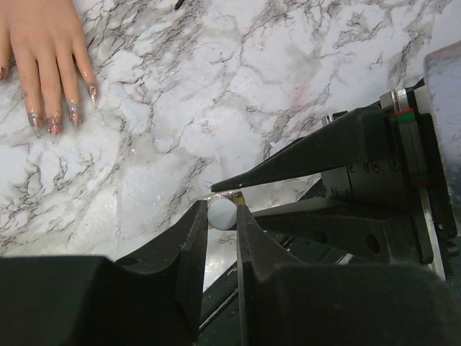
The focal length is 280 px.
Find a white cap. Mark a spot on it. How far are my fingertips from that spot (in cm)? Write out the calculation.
Where the fingertips would meet: pixel (220, 212), depth ≈ 14.9 cm
White cap: pixel (221, 209), depth ≈ 14.2 cm
Ahead = object depth - fingertip depth = 14.2 - 14.9 = -0.7 cm
Right of the fingertips ≈ 0.1 cm
Down from the fingertips ≈ -0.2 cm
Distance = √(ahead² + right² + down²) = √((-0.7)² + 0.1² + (-0.2)²) = 0.7 cm
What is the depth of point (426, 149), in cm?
10.9
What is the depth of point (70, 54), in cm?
29.9
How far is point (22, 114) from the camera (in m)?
0.303
